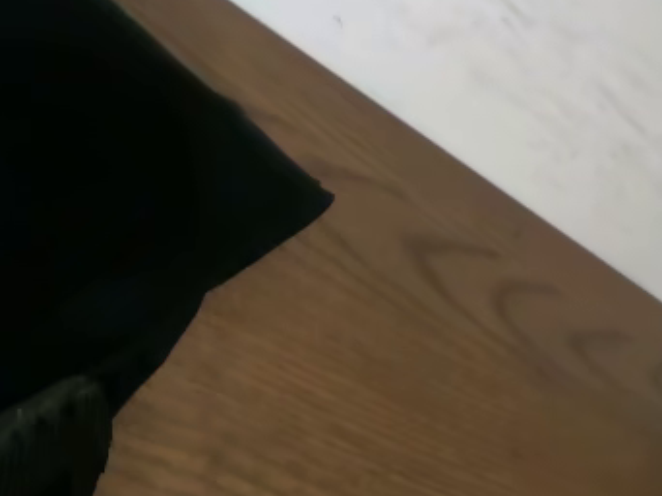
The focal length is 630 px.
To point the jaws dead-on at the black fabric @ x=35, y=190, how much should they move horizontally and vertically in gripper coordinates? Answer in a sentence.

Move 144mm to the left and 36mm down.

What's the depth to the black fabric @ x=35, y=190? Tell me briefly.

Close to 242mm.

